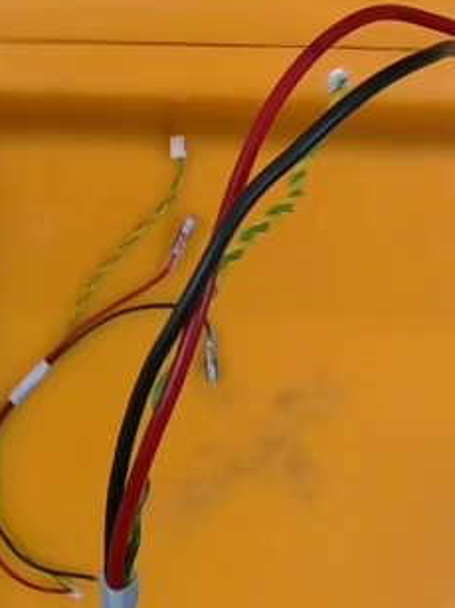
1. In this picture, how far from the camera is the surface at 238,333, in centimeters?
31.5 cm
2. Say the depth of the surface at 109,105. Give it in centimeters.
26.5 cm
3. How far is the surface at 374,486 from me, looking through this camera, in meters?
0.331 m
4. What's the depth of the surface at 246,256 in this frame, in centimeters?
30.9 cm
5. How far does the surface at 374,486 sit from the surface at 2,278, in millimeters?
173 mm
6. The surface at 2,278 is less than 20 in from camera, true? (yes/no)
yes
